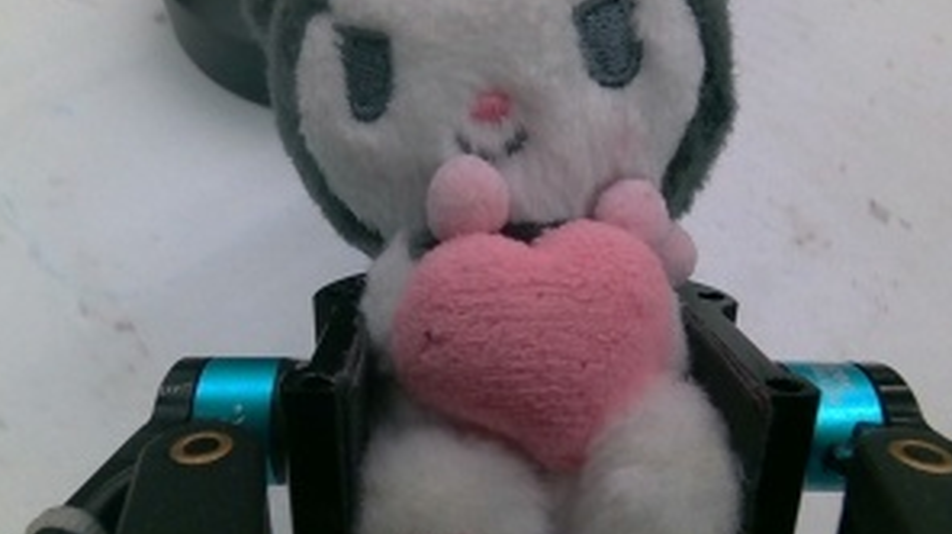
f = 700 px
> How wide must the gripper open to fit around the pink heart at x=532, y=323?
2.2 cm
> Where along the depth axis is the pink heart at x=532, y=323, counting from the camera?
5.8 cm
